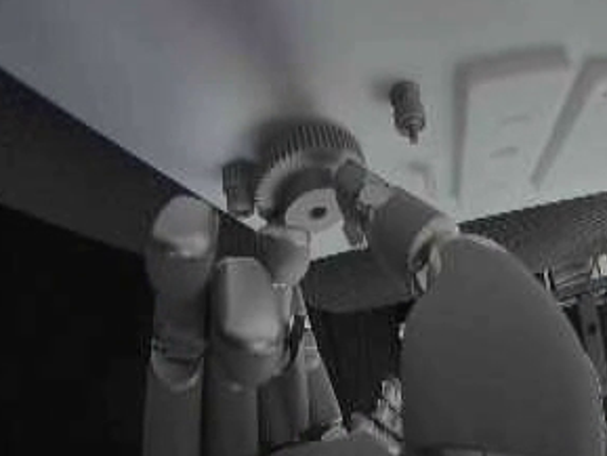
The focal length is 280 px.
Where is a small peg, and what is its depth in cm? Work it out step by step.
Pixel: (408, 108)
Edges: (402, 80), (415, 143)
Apparent size = √((415 − 402)² + (143 − 80)²) = 64 px
Real size ≈ 2.3 cm
Distance from the camera = focal length × real size ÷ apparent size = 280 × 2.3 ÷ 64 = 10.1 cm
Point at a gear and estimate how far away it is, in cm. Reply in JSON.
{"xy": [303, 175], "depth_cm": 13.0}
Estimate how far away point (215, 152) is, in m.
0.133
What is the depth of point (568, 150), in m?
0.146
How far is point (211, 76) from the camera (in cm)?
9.3
